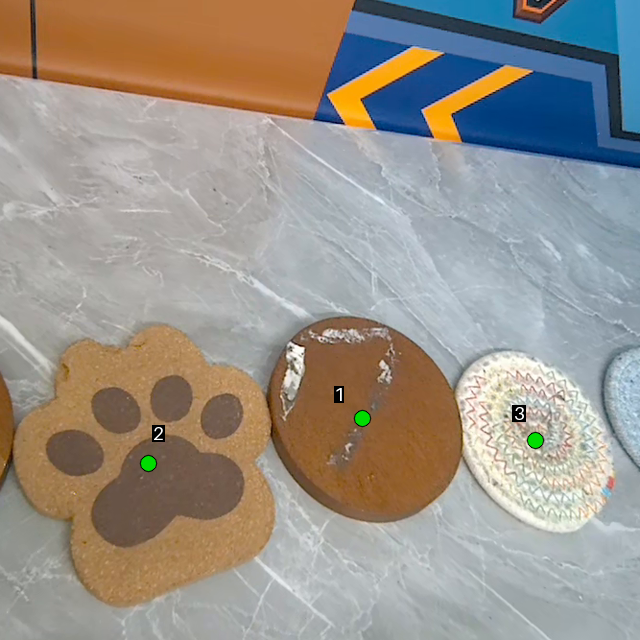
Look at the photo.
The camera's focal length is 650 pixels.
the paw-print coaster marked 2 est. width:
112 mm
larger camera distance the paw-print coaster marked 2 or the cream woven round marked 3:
the cream woven round
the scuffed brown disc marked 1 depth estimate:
338 mm
